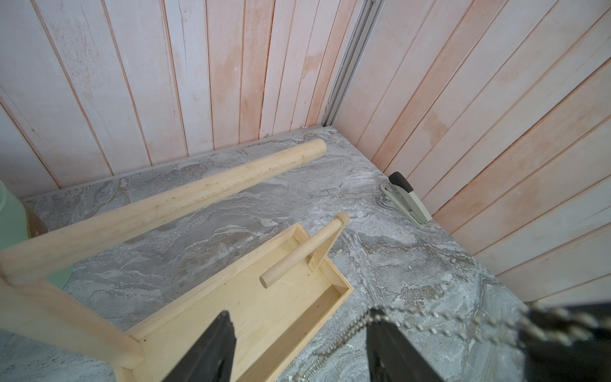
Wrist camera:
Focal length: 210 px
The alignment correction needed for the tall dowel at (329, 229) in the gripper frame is 1.5 inches right and 3.0 inches down.
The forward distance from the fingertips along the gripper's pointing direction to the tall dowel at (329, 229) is 6.7 inches.
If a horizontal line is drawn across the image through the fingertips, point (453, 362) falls below it.
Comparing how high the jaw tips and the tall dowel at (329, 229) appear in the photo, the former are lower.
